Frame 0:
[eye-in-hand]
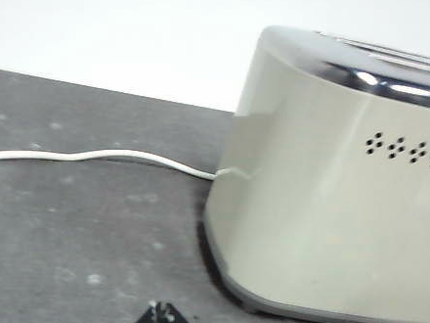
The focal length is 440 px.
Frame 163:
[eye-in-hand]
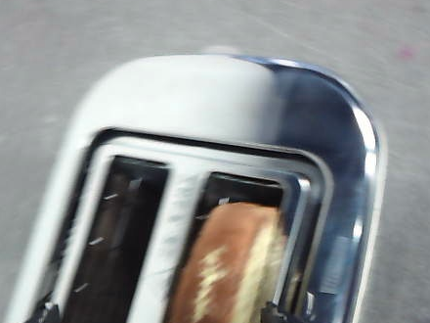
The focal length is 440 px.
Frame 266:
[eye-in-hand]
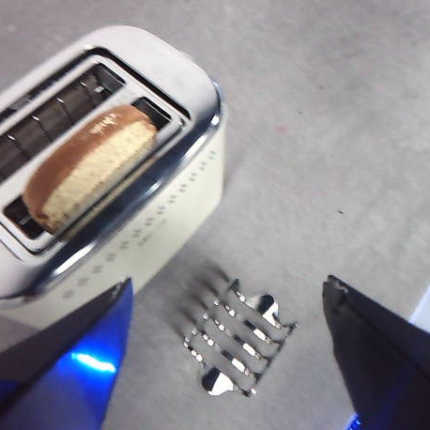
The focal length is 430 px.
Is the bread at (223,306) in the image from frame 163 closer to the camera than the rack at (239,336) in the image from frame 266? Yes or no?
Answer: Yes.
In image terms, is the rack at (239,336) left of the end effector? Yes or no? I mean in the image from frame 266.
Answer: No.
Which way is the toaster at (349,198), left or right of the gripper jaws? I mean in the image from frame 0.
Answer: right
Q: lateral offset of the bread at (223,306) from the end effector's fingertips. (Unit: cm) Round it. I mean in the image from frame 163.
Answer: right by 2
